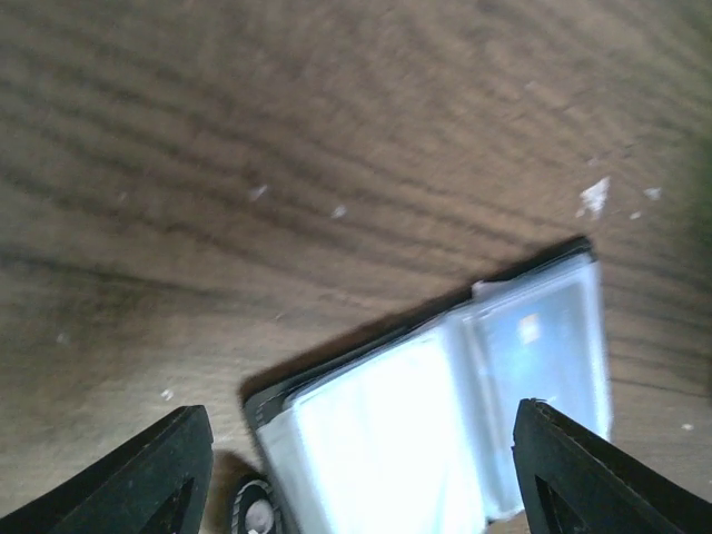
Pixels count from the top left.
Would you say the surface at x=366, y=38 or the surface at x=62, y=26 is farther from the camera?
Probably the surface at x=366, y=38.
Would you say the surface at x=355, y=377 or the surface at x=109, y=210 is farther from the camera?
Probably the surface at x=355, y=377.
Would you say the surface at x=525, y=168 or the surface at x=100, y=147 is farther from the camera?
Probably the surface at x=525, y=168.
Distance of the surface at x=564, y=244 from the lens, in centimetres?
I'd estimate 18.5 centimeters.
Please compute the straight-line distance between the surface at x=109, y=210 and the surface at x=366, y=38. I need it in centimetres.
Approximately 8.9 centimeters.
